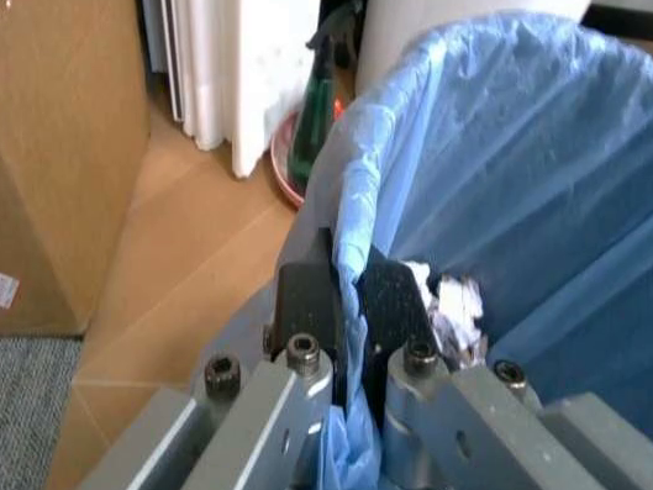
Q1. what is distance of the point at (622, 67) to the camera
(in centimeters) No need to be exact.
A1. It's roughly 17 centimeters from the lens.

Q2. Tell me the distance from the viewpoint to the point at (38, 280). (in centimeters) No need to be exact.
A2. The depth is 41 centimeters.

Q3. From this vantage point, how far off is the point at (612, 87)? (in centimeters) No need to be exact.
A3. The depth is 18 centimeters.

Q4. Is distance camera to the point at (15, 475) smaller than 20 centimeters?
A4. no

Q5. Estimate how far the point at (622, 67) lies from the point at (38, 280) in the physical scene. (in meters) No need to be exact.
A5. Looks like 0.50 meters.

